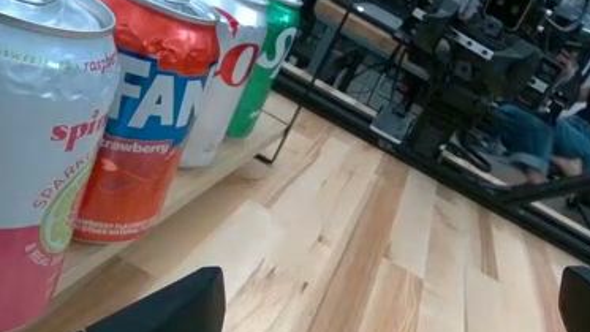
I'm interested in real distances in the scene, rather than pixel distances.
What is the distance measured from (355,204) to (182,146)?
13.09 inches

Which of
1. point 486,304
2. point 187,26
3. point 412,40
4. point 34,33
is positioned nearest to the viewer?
point 34,33

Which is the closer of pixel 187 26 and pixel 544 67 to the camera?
pixel 187 26

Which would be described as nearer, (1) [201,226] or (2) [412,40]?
(1) [201,226]

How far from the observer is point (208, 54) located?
253 millimetres

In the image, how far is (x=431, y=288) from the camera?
486 mm

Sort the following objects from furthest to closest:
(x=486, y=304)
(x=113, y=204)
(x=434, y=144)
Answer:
(x=434, y=144)
(x=486, y=304)
(x=113, y=204)

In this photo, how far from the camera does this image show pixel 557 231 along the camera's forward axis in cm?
75.1

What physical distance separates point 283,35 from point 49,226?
25.2 cm

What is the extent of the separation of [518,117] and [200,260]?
16.05 inches

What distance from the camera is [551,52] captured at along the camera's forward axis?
613 mm

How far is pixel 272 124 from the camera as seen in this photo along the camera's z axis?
0.553 meters

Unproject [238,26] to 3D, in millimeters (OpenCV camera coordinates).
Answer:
(-35, -87, 332)

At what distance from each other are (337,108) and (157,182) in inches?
22.35

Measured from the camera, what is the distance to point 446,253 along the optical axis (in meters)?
0.572

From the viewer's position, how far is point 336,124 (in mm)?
805

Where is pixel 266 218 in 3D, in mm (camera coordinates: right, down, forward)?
(-25, 50, 478)

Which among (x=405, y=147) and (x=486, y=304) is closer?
(x=486, y=304)

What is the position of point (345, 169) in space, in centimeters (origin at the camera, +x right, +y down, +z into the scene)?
(6.6, 0.6, 66.0)

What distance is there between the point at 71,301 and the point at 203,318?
0.247 metres

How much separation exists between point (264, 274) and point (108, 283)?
120 mm

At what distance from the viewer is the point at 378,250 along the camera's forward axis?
20.19 inches

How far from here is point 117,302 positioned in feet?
1.050
